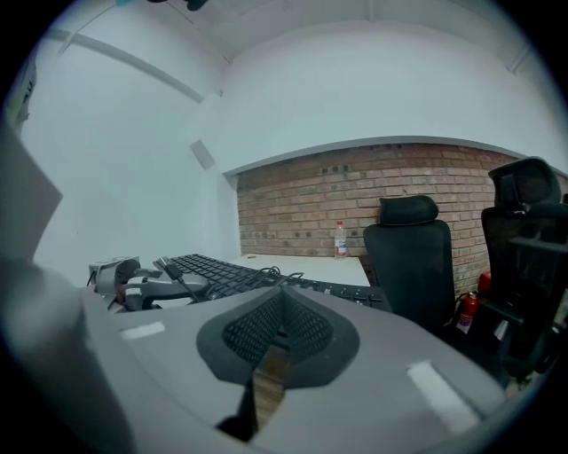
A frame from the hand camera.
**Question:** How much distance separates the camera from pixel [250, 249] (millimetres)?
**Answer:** Pixel [250, 249] sits about 1232 mm away.

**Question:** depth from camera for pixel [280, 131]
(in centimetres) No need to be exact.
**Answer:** That's 86 cm.

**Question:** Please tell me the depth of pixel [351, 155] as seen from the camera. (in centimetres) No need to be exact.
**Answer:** 85 cm or so.

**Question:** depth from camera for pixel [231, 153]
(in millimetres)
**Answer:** Its depth is about 1041 mm.

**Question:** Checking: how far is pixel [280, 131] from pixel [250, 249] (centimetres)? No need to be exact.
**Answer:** ~103 cm

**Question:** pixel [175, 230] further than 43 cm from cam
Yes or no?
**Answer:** yes

